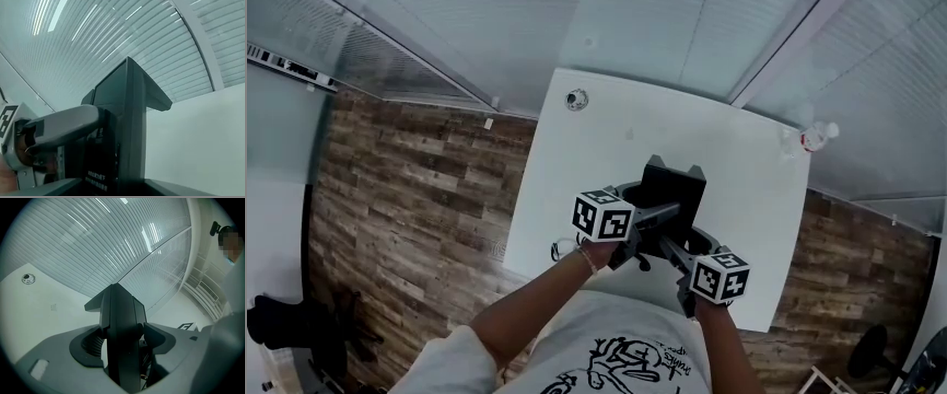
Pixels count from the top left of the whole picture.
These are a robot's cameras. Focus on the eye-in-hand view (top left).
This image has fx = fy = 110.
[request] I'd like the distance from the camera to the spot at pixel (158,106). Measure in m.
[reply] around 0.164m
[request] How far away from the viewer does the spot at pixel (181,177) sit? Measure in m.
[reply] around 0.176m
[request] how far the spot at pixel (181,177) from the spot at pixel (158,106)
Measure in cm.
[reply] around 16.4cm
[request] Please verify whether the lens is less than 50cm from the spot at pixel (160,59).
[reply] yes
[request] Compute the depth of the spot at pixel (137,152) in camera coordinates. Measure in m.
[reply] around 0.095m
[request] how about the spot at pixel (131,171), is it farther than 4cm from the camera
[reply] yes
